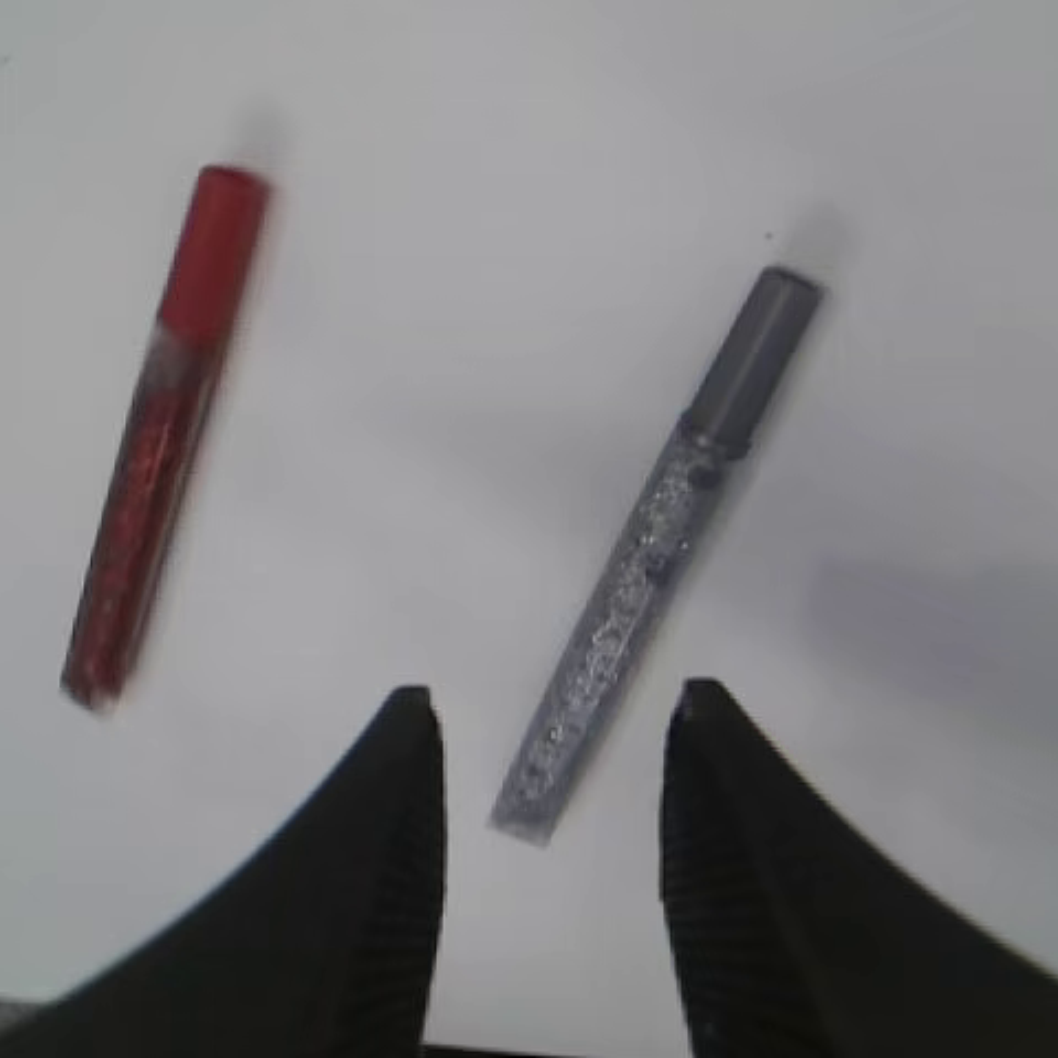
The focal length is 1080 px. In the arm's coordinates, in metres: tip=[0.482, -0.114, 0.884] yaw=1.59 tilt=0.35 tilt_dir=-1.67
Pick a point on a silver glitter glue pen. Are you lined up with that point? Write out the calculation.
Silver glitter glue pen: at (662, 541)
Where the gripper would land: (695, 464)
Gap right in the image ≈ -0.005 m
Gap up in the image ≈ -0.015 m
Image right, in the arm's axes = (cos(yaw), sin(yaw)) = (cos(1.59), sin(1.59)) = (-0.019, 1.000)
Image up, in the arm's axes = (-sin(yaw), cos(yaw)) = (-1.000, -0.019)
Move = gap right × image right + gap up × image up = -0.005 × (-0.019, 1.000) + (-0.015) × (-1.000, -0.019) = (0.015, -0.005) m
New position = tip + move = (0.482, -0.114) + (0.015, -0.005) = (0.497, -0.119) m
Distance to move = √(0.015² + (-0.005)²) = 0.016 m
Lined up (within 0.02 m)? 0.016 < 0.02, so yes
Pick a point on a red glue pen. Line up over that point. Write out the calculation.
Red glue pen: at (166, 433)
Where the gripper would land: (695, 464)
Gap right in the image ≈ -0.111 m
Gap up in the image ≈ -0.006 m (as if seen from straight overhead; perspective puts the point's pixel above the landing spot)
Image right, in the arm's axes = (cos(yaw), sin(yaw)) = (cos(1.59), sin(1.59)) = (-0.019, 1.000)
Image up, in the arm's axes = (-sin(yaw), cos(yaw)) = (-1.000, -0.019)
Move = gap right × image right + gap up × image up = -0.111 × (-0.019, 1.000) + (-0.006) × (-1.000, -0.019) = (0.008, -0.111) m
New position = tip + move = (0.482, -0.114) + (0.008, -0.111) = (0.490, -0.225) m
Distance to move = √(0.008² + (-0.111)²) = 0.111 m
Lined up before the move (within 0.02 m)? 0.111 ≥ 0.02, so no
